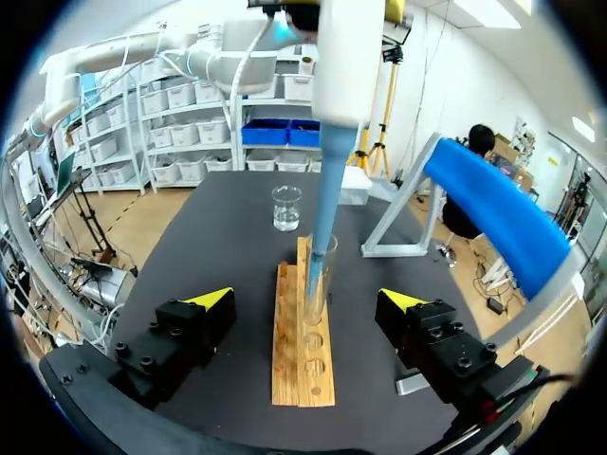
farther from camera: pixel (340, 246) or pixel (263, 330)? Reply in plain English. Of pixel (340, 246) and pixel (263, 330), the camera is farther from pixel (340, 246).
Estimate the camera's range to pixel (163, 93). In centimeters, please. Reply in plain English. From the lens, pixel (163, 93) is about 130.5 cm away.
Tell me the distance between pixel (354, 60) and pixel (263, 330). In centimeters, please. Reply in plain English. In the real scene, pixel (354, 60) and pixel (263, 330) are separated by 32.0 cm, point to point.
